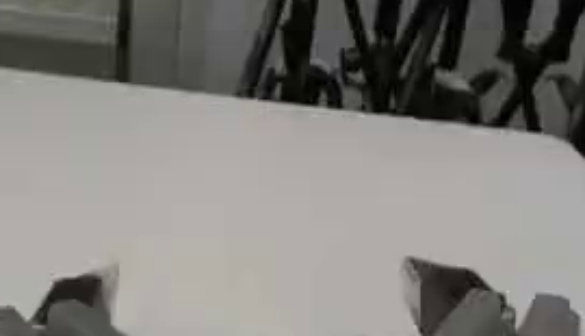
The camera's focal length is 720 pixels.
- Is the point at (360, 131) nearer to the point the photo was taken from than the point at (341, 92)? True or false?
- True.
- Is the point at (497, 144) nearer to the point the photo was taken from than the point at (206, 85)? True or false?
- True.
